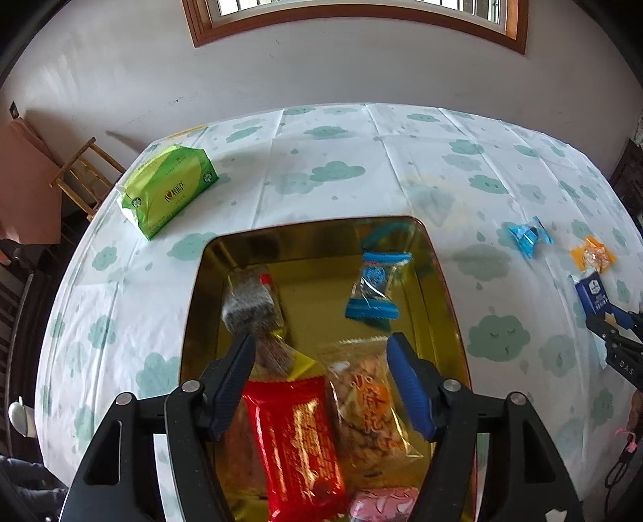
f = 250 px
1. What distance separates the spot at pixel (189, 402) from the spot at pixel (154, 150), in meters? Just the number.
0.612
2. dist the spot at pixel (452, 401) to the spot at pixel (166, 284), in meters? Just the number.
0.266
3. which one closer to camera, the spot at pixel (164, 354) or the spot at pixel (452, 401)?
spot at pixel (452, 401)
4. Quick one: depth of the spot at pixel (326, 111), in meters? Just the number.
0.404
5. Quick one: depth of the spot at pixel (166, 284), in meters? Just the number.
0.228
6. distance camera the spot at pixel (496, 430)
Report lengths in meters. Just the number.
0.056
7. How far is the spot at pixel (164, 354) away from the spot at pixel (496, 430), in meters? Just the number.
0.244
